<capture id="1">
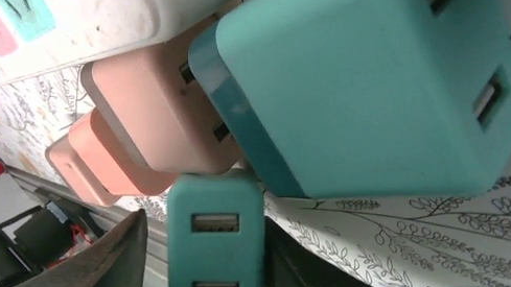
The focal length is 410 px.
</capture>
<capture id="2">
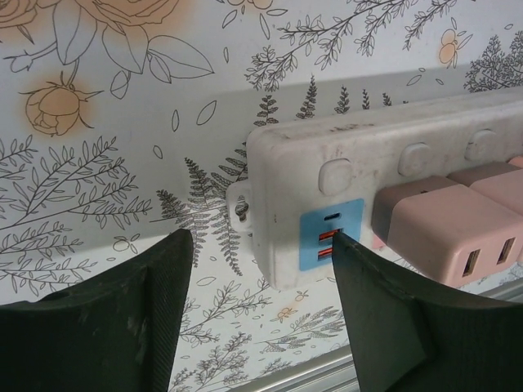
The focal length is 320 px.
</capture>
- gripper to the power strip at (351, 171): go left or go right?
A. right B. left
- A. right
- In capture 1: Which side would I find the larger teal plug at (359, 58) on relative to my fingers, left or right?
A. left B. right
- B. right
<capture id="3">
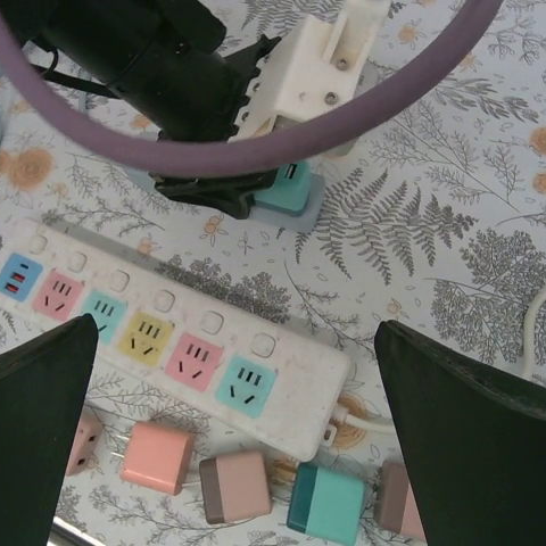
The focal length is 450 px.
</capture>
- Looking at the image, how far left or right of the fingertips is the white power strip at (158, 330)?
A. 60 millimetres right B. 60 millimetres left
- B. 60 millimetres left
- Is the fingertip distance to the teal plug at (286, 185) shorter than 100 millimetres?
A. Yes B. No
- B. No
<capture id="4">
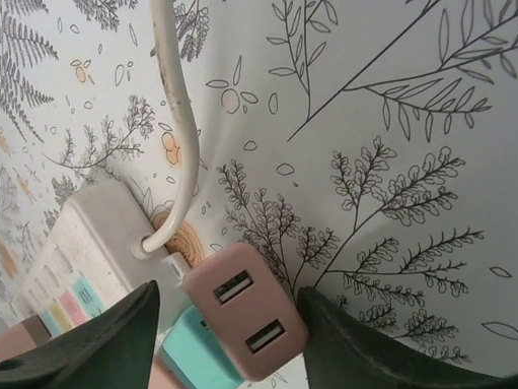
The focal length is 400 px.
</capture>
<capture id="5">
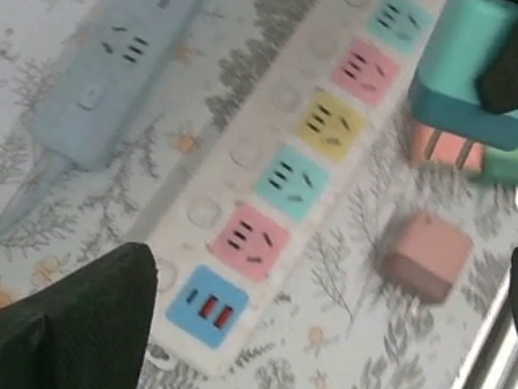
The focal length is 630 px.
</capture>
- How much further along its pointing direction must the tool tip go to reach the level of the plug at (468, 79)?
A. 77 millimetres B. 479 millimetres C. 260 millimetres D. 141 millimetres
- A. 77 millimetres
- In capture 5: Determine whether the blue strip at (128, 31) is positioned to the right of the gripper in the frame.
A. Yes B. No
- B. No
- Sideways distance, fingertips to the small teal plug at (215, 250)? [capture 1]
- 5 millimetres right
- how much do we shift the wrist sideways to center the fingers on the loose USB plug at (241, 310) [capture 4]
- 5 millimetres right
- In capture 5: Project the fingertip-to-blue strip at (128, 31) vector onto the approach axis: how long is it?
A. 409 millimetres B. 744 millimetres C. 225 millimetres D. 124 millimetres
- C. 225 millimetres
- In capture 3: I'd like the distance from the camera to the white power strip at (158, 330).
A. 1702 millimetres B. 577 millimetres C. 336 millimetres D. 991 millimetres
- C. 336 millimetres
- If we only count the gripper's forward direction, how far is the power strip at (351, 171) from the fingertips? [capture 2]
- 16 millimetres
